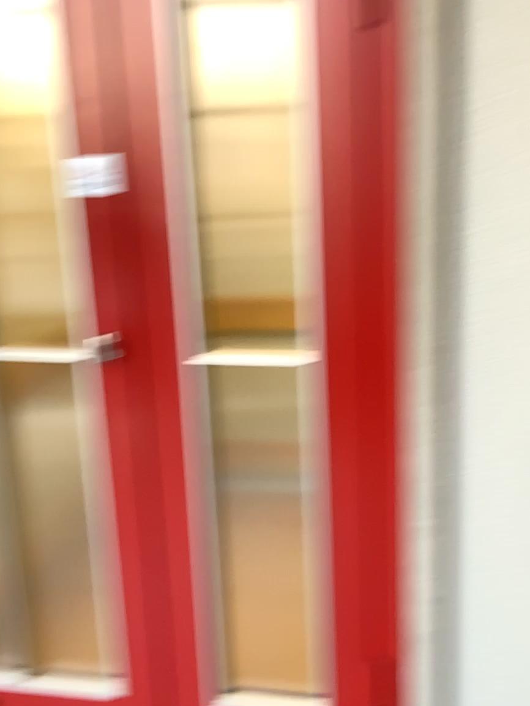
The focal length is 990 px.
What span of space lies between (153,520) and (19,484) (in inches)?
20.5

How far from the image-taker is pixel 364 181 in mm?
2024

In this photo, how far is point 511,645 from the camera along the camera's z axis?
1911 mm

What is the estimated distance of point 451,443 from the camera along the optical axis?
5.99 feet

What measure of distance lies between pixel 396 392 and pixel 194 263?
525 mm

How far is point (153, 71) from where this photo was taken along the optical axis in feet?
6.87

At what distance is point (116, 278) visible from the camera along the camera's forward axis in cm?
223

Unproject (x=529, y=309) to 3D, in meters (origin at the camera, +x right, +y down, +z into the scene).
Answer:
(0.48, -0.08, 1.77)

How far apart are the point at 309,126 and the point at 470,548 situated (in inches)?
35.3

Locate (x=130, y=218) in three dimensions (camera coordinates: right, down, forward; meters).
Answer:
(-0.29, -0.29, 2.19)

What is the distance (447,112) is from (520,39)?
6.6 inches

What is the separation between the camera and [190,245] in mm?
2185

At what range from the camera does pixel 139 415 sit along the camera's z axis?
2.28m

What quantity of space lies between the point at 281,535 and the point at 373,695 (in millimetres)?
1514

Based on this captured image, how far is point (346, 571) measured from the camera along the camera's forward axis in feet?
7.21

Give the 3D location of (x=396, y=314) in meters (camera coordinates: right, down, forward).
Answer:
(0.28, -0.08, 2.07)

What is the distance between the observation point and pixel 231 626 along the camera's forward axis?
3.23 metres
